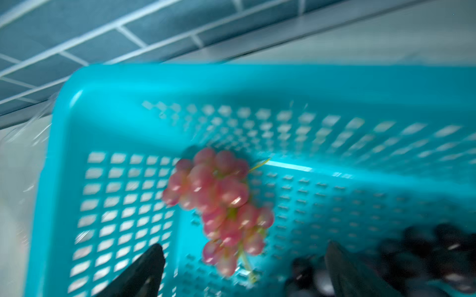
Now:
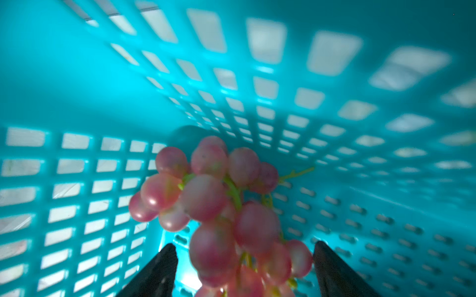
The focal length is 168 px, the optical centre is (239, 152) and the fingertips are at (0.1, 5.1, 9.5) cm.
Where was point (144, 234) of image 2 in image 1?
[172, 219]
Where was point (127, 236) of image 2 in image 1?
[160, 220]
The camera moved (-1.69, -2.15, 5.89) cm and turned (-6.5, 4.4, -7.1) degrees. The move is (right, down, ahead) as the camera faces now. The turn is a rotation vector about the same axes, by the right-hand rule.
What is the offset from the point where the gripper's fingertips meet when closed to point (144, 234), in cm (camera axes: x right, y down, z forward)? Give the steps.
Same point in image 1: (172, 219)
Lens distortion: small
Without the rotation = (172, 219) rotated by (6.5, -4.4, 7.1) degrees = (153, 190)
Shift in y = 190 - 234 = -44 px
Pixels from centre = 190 - 152 = 38 px
Depth = (focal length * move down - pixels from centre * move ahead) / shift = (168 * (-2.15) - 38 * 5.89) / (-44) = (-361.2 - 223.82) / (-44) = -585.02 / (-44) = 13.3 cm
Right of the camera: about -7.5 cm
Down from the camera: about 6.1 cm
From the fingertips = (right, down, depth) - fingertips = (-7.5, 6.1, 13.3) - (0.1, 5.1, 9.5) = (-7.6, 1.0, 3.8) cm
Between the fingers? no
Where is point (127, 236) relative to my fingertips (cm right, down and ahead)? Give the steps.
Same point in image 1: (160, 220)
Lens distortion: small
Without the rotation = (160, 220) rotated by (6.5, -4.4, 7.1) degrees = (140, 190)
Shift in y = 190 - 236 = -46 px
Pixels from centre = 190 - 152 = 38 px
Depth = (focal length * move down - pixels from centre * move ahead) / shift = (168 * (-2.15) - 38 * 5.89) / (-46) = (-361.2 - 223.82) / (-46) = -585.02 / (-46) = 12.7 cm
Right of the camera: about -8.5 cm
Down from the camera: about 6.0 cm
From the fingertips = (right, down, depth) - fingertips = (-8.5, 6.0, 12.7) - (0.1, 5.1, 9.5) = (-8.6, 0.9, 3.2) cm
Between the fingers? no
